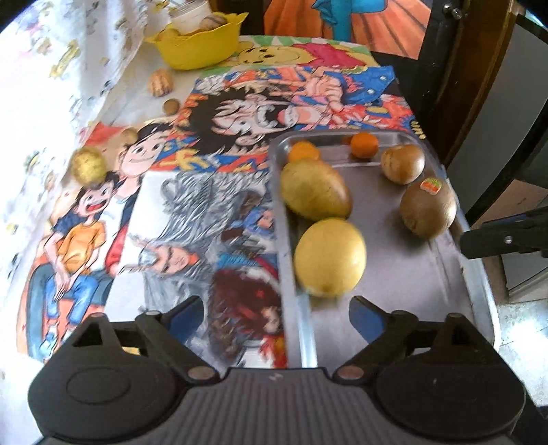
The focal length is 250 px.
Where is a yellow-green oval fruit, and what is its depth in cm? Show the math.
Pixel: (315, 189)
Edge pixels: (280, 192), (346, 186)
Apparent size = √((346 - 280)² + (192 - 186)²) = 66 px
Physical size ≈ 5.8 cm
Distance from the camera = focal length · physical size / apparent size = 250 · 5.8 / 66 = 22.0 cm
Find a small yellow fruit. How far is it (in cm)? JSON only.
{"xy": [87, 165], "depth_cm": 24.5}
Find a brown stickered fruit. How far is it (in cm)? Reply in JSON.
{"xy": [428, 209], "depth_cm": 19.6}
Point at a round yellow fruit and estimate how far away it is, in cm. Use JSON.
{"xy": [329, 256], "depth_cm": 17.1}
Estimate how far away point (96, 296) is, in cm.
19.9
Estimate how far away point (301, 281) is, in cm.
18.6
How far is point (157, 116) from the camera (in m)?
0.348
